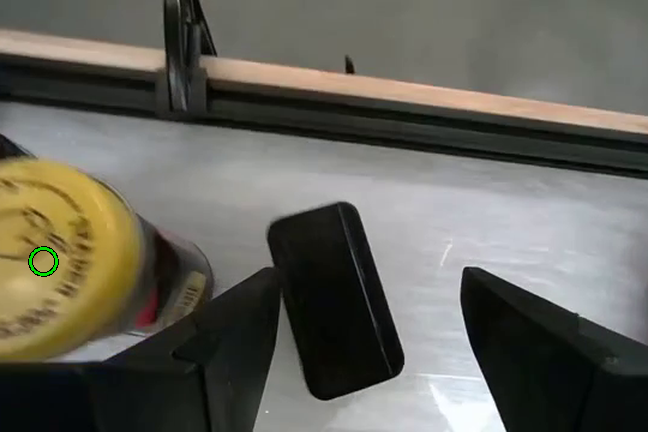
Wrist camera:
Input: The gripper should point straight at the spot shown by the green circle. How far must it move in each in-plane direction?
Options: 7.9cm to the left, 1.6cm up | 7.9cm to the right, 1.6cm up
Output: 7.9cm to the left, 1.6cm up
